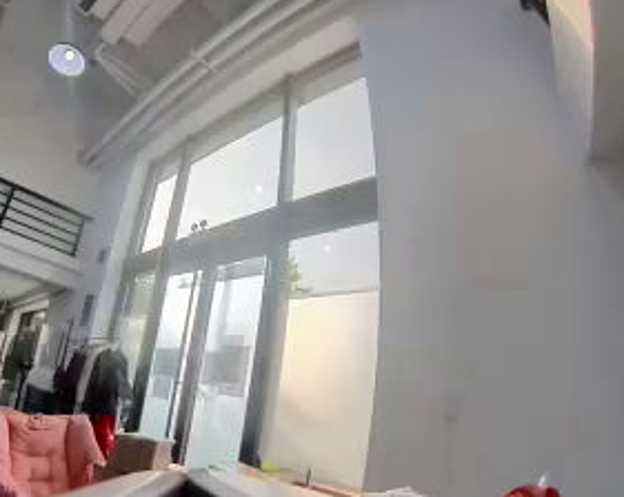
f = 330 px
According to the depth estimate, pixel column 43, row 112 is 4.12 meters from the camera.
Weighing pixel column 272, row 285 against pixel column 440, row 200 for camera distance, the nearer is pixel column 440, row 200.
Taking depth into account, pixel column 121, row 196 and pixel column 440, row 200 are 4.24 meters apart.
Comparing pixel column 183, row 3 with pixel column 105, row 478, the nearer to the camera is pixel column 105, row 478.
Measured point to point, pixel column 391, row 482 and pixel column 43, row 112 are 6.32 meters apart.
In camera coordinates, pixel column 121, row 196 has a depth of 4.38 meters.
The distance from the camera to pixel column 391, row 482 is 1.43 meters.
